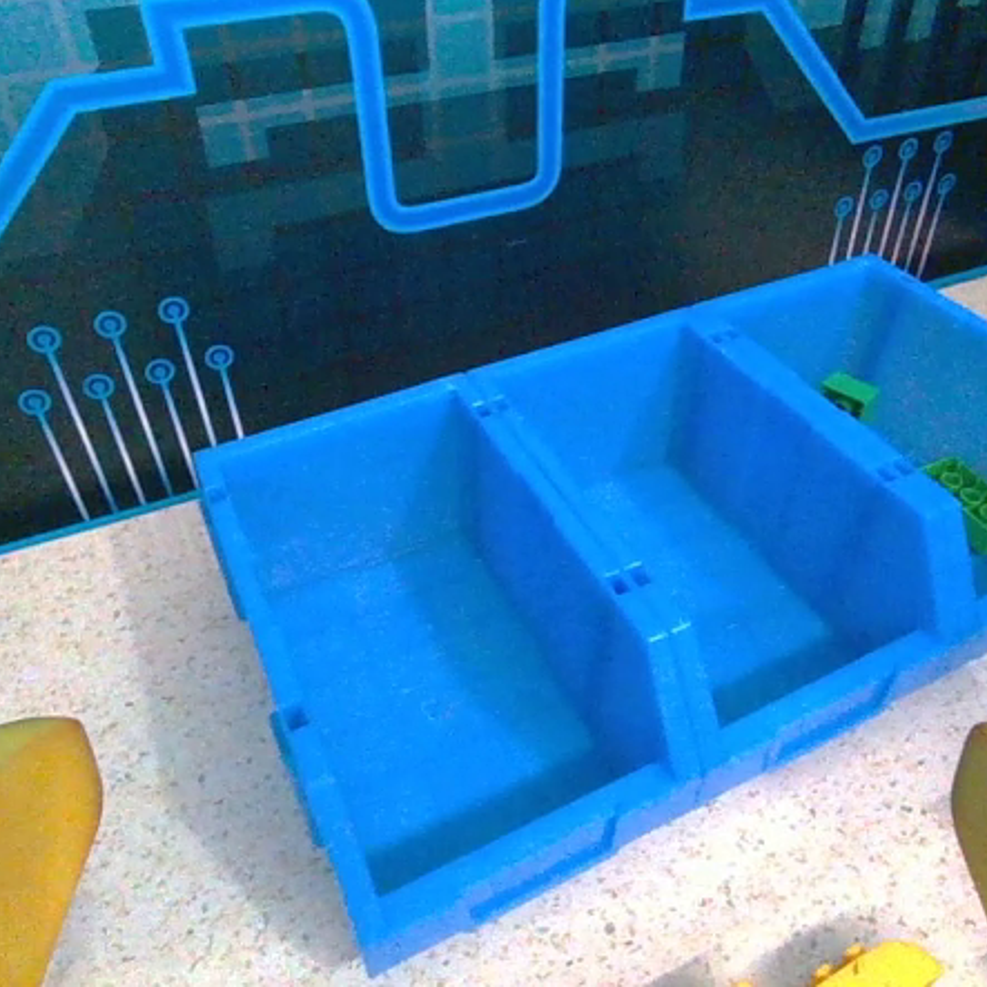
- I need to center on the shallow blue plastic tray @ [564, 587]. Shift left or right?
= right
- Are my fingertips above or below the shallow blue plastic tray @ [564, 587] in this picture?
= below
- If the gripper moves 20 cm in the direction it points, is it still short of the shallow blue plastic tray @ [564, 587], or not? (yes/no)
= yes
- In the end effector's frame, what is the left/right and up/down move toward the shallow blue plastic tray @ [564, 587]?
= 2.0 cm to the right / 17.0 cm down
